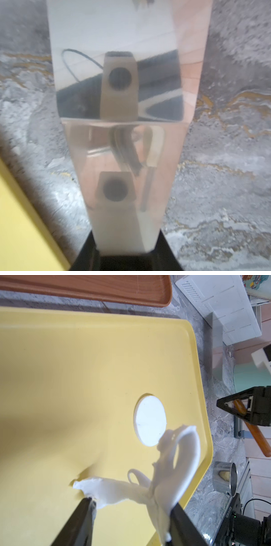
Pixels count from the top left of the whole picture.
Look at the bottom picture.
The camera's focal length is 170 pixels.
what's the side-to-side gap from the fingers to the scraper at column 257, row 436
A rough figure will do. 0.23m to the right
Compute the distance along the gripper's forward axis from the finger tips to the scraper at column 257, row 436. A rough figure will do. 0.19m
